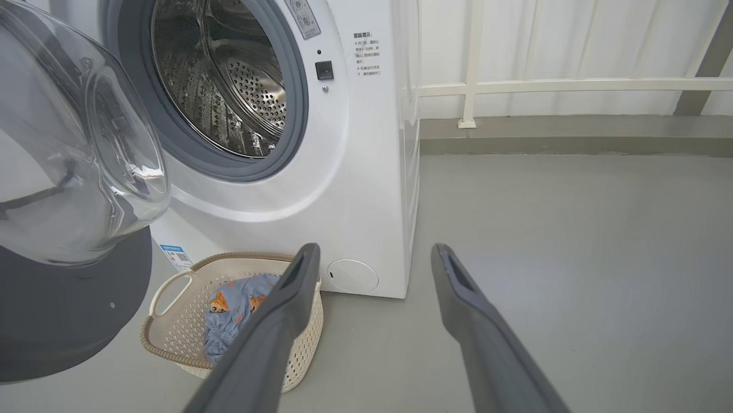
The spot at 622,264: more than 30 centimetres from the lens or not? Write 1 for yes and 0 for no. 1
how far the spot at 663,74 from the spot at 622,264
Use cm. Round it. 87 centimetres
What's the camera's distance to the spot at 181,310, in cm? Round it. 52 centimetres
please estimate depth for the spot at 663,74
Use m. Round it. 0.97 metres
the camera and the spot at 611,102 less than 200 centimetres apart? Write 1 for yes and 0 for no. 1
